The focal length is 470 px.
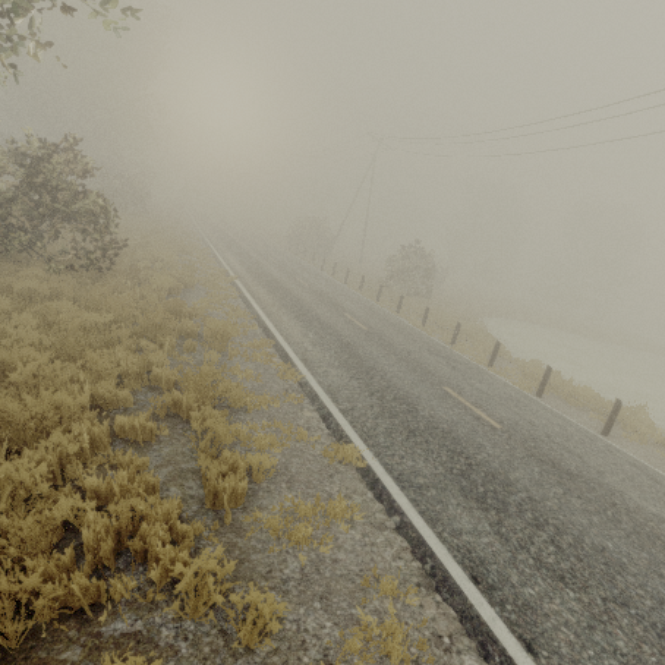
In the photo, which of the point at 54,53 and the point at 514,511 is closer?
the point at 514,511

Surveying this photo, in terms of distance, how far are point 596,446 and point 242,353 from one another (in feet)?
27.8

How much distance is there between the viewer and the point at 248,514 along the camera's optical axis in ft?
17.4

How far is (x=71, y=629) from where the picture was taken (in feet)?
11.7

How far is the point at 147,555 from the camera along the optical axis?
4315 millimetres

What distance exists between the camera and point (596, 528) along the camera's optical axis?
20.6ft

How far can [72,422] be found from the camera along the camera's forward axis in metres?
5.90

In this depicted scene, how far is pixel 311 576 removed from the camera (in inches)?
179

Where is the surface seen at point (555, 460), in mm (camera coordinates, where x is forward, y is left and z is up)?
(8460, -4269, -2455)

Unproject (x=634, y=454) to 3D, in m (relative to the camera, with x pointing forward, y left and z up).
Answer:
(10.89, -7.52, -3.05)

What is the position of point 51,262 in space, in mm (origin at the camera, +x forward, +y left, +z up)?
(13921, 7766, 1855)

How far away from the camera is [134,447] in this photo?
245 inches

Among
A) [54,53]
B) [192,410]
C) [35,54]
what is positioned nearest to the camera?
[192,410]

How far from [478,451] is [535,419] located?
144 inches

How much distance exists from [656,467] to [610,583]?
683 cm

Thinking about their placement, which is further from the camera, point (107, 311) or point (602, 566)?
point (107, 311)

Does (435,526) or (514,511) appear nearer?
(435,526)

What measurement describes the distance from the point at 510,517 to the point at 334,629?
3235 mm

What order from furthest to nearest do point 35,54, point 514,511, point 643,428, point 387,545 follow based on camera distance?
point 643,428
point 35,54
point 514,511
point 387,545
